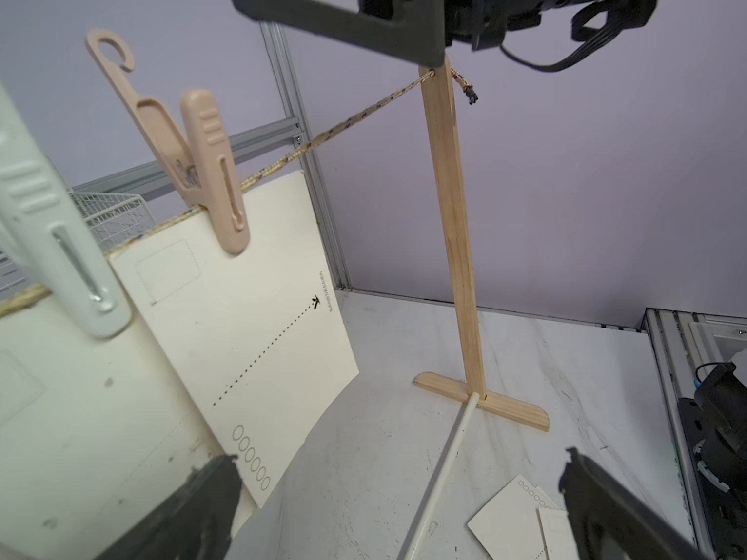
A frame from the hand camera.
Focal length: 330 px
* **the white clothespin @ (64, 264) depth along approach from the gripper tips:** 25 mm
* **left or right from the gripper to the white clothespin @ (64, 264):** Left
* **in-hand camera vertical offset from the gripper's centerline to the white clothespin @ (64, 264):** Up by 51 mm
